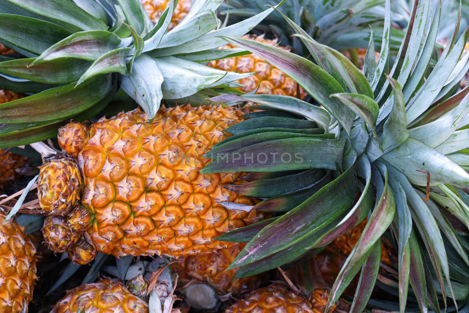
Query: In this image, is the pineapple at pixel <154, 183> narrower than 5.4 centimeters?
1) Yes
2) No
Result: 2
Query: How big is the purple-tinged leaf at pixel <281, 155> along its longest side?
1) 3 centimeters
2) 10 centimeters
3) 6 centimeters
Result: 2
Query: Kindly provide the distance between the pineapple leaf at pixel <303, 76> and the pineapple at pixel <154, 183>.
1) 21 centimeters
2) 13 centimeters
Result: 2
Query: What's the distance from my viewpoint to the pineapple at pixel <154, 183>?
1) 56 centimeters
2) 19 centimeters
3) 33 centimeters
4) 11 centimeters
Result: 3
